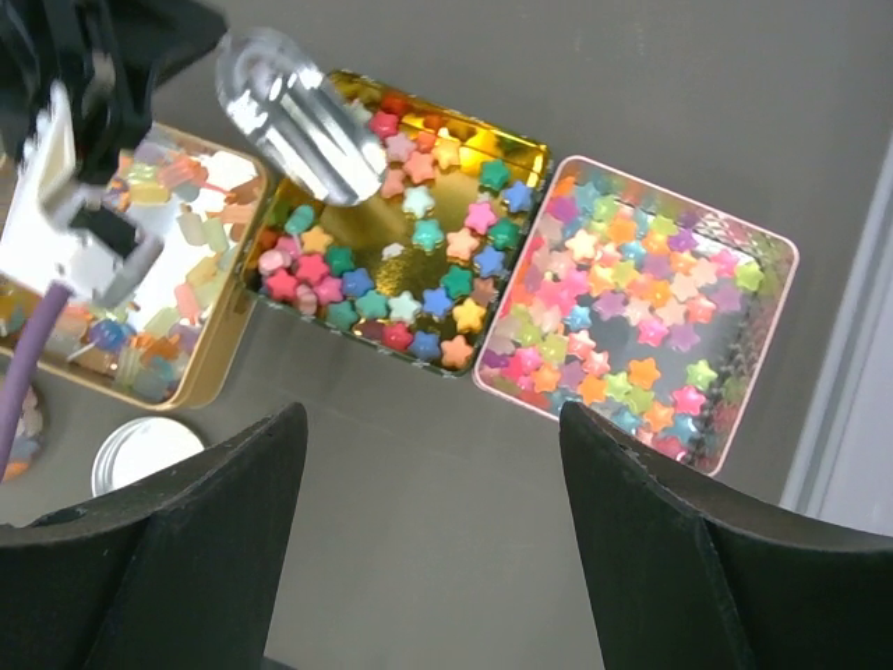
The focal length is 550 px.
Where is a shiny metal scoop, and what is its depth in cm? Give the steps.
Location: (274, 91)
Opposite edges: (262, 151), (331, 86)
Size in the image = √((331 - 262)² + (151 - 86)²) = 95 px
Actual size ≈ 5.7 cm
Depth = focal length × actual size / size in the image = 550 × 5.7 / 95 = 33.0 cm
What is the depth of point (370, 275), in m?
0.409
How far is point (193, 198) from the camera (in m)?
0.418
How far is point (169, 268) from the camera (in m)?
0.413
